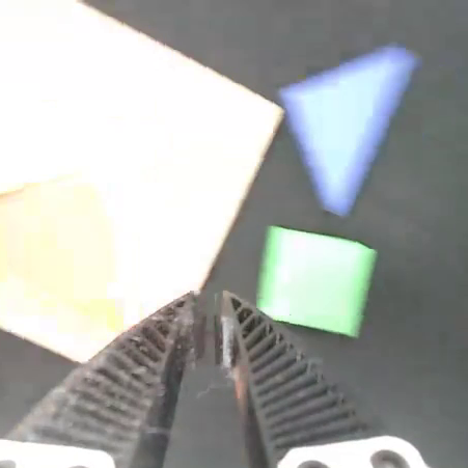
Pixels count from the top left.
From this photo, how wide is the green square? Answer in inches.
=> 1.8 inches.
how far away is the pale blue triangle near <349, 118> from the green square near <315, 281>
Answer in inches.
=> 2.5 inches.
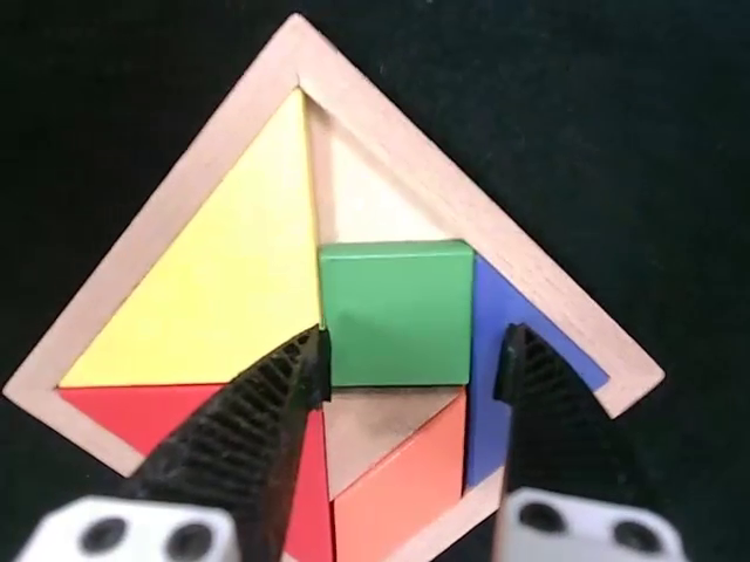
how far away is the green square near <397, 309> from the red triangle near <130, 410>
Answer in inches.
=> 3.0 inches.
